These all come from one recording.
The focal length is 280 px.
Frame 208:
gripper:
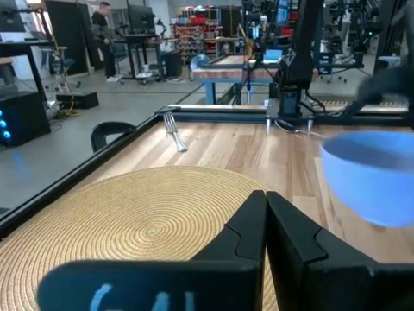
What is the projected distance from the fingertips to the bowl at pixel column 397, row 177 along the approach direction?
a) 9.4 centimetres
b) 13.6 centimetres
b)
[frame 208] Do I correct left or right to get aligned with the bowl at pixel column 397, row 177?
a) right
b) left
a)
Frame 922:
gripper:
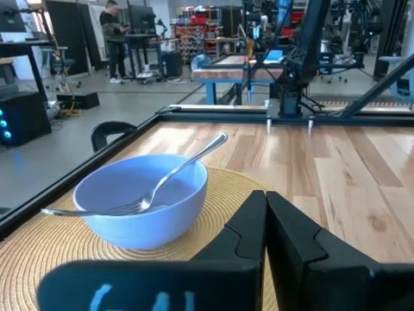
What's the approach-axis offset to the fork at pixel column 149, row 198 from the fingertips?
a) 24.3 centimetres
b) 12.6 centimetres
a)
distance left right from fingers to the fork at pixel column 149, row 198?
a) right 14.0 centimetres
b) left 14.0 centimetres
b)
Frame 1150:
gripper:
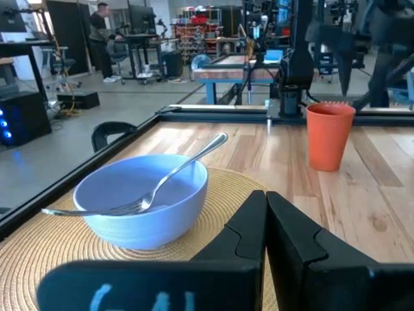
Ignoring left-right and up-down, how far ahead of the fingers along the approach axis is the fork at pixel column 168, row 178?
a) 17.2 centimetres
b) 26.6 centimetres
b)
